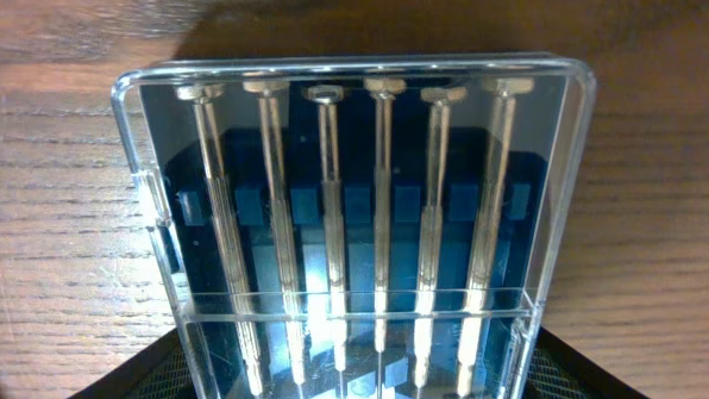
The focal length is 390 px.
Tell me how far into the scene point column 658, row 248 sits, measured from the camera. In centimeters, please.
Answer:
8.7 centimeters
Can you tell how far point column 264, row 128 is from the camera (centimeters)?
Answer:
6.2 centimeters
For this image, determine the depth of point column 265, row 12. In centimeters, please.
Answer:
6.6 centimeters
